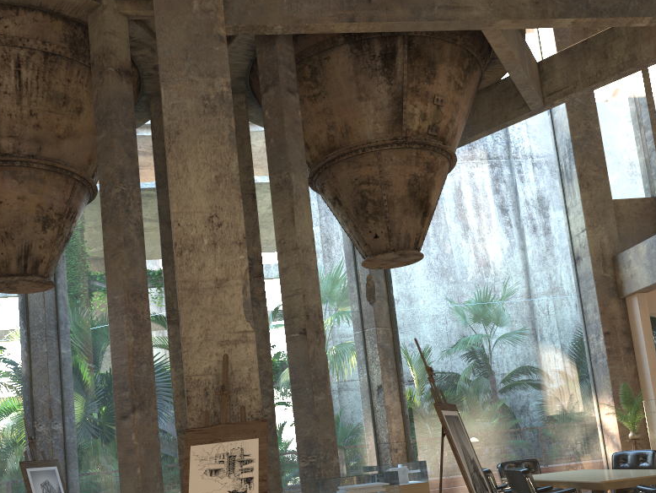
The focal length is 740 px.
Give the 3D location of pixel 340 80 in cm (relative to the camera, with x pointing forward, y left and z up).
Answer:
(927, -14, 196)

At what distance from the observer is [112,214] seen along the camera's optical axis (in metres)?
7.88

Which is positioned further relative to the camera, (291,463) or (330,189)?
(291,463)

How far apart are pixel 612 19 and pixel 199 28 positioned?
188 inches

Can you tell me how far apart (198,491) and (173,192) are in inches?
102

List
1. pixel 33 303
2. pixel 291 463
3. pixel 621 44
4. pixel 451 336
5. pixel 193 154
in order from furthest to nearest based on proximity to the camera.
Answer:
pixel 451 336, pixel 291 463, pixel 33 303, pixel 621 44, pixel 193 154

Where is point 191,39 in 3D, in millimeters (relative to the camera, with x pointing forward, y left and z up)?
(6942, 1228, 1836)

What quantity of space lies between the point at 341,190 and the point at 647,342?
6.07 meters

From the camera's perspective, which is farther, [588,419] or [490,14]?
[588,419]

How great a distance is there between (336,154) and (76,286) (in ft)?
121

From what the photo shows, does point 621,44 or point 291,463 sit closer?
point 621,44

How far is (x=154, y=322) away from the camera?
1804 inches

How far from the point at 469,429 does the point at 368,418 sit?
30.9ft

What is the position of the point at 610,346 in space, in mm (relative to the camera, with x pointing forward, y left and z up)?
(12398, -4687, -1668)

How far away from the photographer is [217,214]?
650 centimetres

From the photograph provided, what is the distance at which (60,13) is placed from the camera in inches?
337

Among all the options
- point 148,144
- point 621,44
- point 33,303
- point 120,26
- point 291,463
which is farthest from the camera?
point 148,144

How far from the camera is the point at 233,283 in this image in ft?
20.8

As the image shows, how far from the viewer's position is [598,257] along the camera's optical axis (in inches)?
505

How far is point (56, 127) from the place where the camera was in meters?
8.73

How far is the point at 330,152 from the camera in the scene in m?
9.57

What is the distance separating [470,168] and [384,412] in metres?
46.7

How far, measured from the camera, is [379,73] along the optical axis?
9.19 metres
